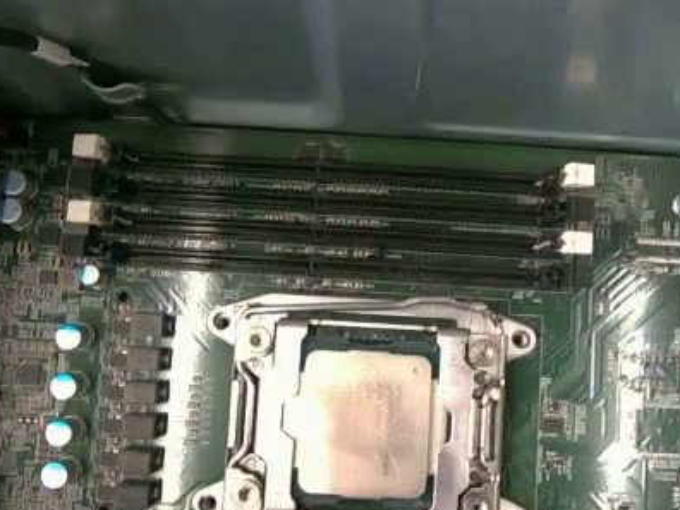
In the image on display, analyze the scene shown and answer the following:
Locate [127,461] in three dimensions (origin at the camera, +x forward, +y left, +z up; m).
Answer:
(0.205, 0.063, -0.062)

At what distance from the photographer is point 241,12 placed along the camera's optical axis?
0.156m

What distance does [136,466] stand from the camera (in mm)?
205

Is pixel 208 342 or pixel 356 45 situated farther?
pixel 208 342

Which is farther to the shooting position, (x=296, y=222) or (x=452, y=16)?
(x=296, y=222)

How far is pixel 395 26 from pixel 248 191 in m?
0.083

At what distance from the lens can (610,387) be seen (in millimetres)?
207

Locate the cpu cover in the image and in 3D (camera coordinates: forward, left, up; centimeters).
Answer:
[488, 407], at (20.2, -4.5, -4.6)

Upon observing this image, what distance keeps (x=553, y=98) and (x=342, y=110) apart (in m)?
0.063

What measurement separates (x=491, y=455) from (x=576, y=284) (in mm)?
57

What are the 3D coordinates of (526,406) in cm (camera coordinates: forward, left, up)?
(20.8, -5.8, -4.7)

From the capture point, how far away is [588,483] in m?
0.203

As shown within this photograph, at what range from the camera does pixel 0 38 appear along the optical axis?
175mm

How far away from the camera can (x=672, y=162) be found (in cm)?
21.6

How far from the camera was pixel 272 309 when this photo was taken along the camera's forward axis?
21.1cm

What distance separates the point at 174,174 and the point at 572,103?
0.405 ft

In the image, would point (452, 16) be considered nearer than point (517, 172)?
Yes

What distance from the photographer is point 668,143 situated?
212 mm
